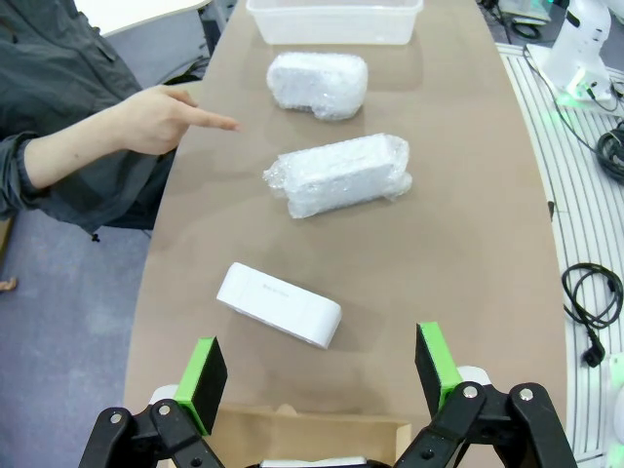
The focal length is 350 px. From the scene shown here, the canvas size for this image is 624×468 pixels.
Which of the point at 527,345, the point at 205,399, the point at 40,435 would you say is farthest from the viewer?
the point at 40,435

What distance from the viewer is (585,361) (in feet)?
1.533

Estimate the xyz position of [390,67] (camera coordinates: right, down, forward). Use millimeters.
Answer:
(138, -314, 585)

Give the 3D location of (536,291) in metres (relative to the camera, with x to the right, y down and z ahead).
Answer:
(0.299, 0.069, 0.409)

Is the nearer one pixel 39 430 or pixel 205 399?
pixel 205 399

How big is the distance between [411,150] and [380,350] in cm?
29.5

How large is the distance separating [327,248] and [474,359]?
238 mm

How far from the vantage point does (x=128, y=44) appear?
7.503ft

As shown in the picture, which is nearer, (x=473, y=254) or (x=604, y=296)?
(x=473, y=254)

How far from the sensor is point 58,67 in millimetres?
415

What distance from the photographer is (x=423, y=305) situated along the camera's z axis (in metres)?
0.423

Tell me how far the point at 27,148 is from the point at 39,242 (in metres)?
1.832

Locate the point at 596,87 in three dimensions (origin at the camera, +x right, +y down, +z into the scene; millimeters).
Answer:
(740, -400, 653)

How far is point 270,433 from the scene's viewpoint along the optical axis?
1.247ft

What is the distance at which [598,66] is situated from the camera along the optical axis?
1.976 feet

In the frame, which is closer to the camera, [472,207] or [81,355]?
[472,207]

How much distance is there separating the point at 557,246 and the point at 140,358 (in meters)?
0.728

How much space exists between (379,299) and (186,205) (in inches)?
12.42

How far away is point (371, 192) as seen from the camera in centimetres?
46.0

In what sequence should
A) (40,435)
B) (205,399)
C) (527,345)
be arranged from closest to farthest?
(205,399) → (527,345) → (40,435)

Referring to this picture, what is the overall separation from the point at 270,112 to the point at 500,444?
57.3 cm

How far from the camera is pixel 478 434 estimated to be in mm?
86

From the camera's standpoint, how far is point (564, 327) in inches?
15.13
